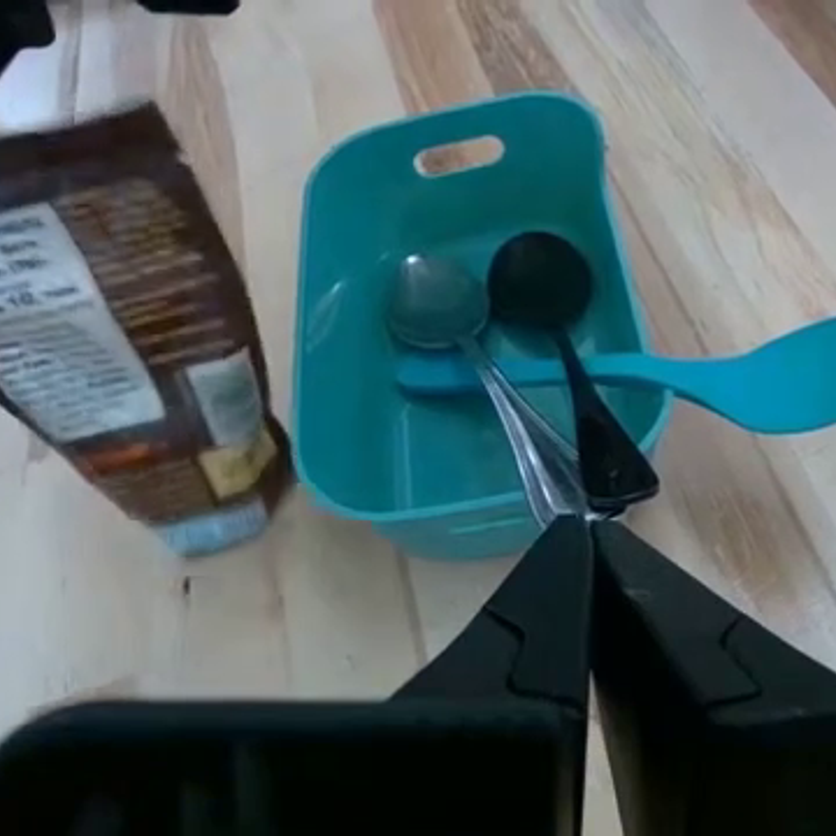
The side of the image the packet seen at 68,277 must move toward to reach the utensil bin seen at 405,460 is the right.
Sliding the packet over to the utensil bin seen at 405,460 would move it in the image in this vertical direction: down.
Pushing the utensil bin seen at 405,460 to the packet moves it, in depth from the camera, closer
